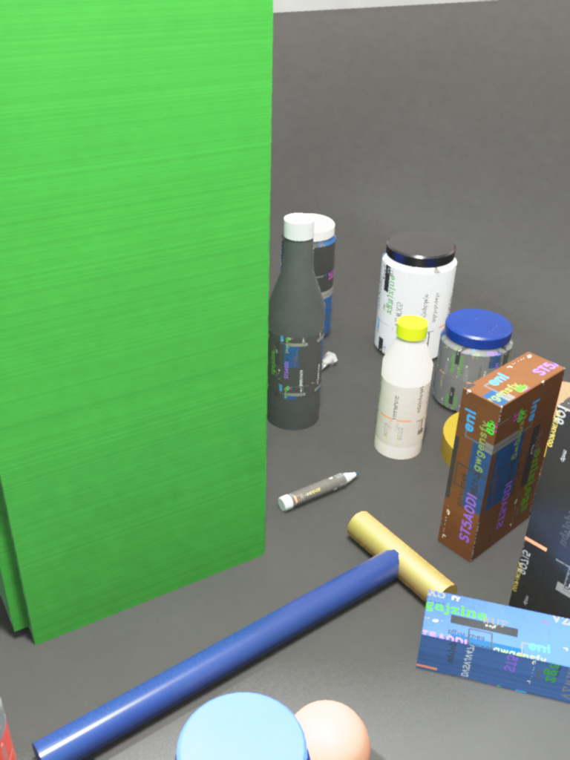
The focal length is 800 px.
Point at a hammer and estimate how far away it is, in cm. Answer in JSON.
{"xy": [248, 643], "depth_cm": 60.2}
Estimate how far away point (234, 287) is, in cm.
56.2
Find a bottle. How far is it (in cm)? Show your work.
Position in the image: (404, 390)
Edges: (395, 458), (414, 315)
Apparent size = sqrt((414 - 395)**2 + (458 - 315)**2) = 144 px
Physical size ~ 15.3 cm
Distance from the camera = focal length * physical size / apparent size = 800 * 15.3 / 144 = 85.0 cm
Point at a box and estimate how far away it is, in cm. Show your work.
Position in the image: (498, 453)
Edges: (469, 561), (519, 356)
Apparent size = sqrt((519 - 469)**2 + (561 - 356)**2) = 211 px
Physical size ~ 18.5 cm
Distance from the camera = focal length * physical size / apparent size = 800 * 18.5 / 211 = 70.1 cm
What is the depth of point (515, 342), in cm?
105.9
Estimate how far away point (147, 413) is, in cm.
57.4
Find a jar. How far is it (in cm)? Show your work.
Position in the image: (415, 285)
Edges: (379, 290), (450, 297)
Apparent size = sqrt((450 - 379)**2 + (297 - 290)**2) = 71 px
Physical size ~ 8.6 cm
Distance from the camera = focal length * physical size / apparent size = 800 * 8.6 / 71 = 96.9 cm
